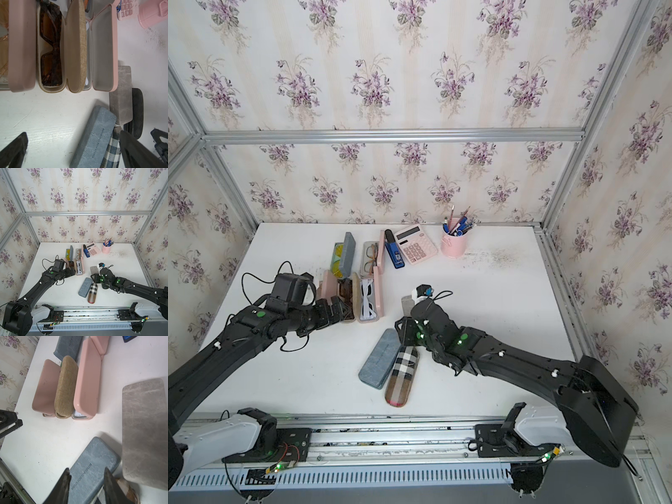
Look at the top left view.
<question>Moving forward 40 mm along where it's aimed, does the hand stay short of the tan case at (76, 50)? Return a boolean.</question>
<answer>True</answer>
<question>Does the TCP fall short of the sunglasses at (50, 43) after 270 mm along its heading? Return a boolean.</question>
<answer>False</answer>
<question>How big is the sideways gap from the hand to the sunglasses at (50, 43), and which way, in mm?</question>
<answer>Laterally, the sunglasses at (50, 43) lies away from the gripper tips by 49 mm left.</answer>
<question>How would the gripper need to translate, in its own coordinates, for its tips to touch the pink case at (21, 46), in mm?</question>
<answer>For the tool tip to get to the pink case at (21, 46), move it 64 mm left, 73 mm up and 57 mm forward.</answer>
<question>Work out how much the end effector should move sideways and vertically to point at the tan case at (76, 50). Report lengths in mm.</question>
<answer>Aiming the tool tip at the tan case at (76, 50) without moving forward requires 1 mm right and 60 mm up.</answer>
